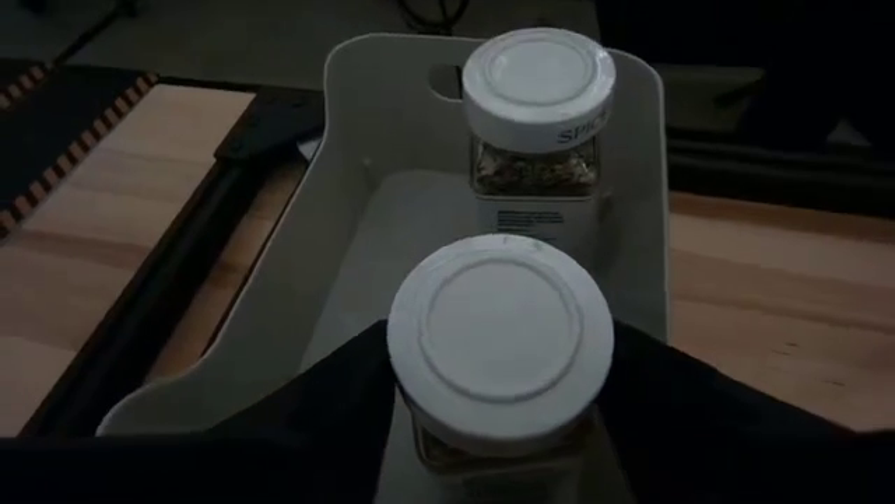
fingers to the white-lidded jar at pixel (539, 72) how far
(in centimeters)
8.4 centimeters.
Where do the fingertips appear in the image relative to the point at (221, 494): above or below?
Above.
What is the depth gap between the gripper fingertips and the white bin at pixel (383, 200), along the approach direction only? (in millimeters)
159 millimeters.
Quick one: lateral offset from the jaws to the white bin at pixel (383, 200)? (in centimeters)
4.9 centimeters left.
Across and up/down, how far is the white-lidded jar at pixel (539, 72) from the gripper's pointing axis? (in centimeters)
1.7 centimeters right and 6.1 centimeters up.
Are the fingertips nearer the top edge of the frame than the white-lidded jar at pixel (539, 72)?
No.
